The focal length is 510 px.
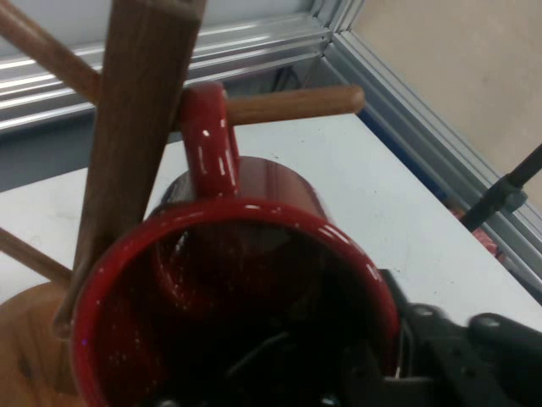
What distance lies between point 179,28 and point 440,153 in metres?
0.768

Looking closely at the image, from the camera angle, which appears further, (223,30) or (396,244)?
(223,30)

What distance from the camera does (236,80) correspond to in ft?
2.945

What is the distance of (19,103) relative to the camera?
56.8cm

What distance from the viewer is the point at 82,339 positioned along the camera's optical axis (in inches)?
5.53

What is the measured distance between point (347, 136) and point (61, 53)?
0.537 m

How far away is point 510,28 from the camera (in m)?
0.764

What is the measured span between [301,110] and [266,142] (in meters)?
0.446

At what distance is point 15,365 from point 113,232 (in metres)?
0.214

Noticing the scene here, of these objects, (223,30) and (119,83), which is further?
(223,30)

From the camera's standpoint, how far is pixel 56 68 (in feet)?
0.498

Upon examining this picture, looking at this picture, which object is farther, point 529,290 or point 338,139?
point 529,290

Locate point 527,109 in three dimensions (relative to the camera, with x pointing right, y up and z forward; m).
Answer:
(0.387, 0.141, 0.783)

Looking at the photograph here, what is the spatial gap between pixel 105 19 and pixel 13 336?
0.427 meters

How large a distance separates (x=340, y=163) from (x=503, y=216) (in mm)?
328

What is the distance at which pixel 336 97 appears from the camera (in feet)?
0.495

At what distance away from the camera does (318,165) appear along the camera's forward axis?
60.6 cm

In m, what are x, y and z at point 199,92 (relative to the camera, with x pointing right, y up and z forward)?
(-0.022, 0.033, 0.154)

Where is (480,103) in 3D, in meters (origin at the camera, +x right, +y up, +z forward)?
(0.335, 0.160, 0.827)

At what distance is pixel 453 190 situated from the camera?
0.840m

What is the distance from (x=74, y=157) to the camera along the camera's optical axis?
0.764m

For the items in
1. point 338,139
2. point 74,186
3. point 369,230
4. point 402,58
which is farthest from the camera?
point 402,58

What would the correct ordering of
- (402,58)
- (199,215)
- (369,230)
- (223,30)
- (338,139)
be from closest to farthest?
1. (199,215)
2. (369,230)
3. (338,139)
4. (223,30)
5. (402,58)
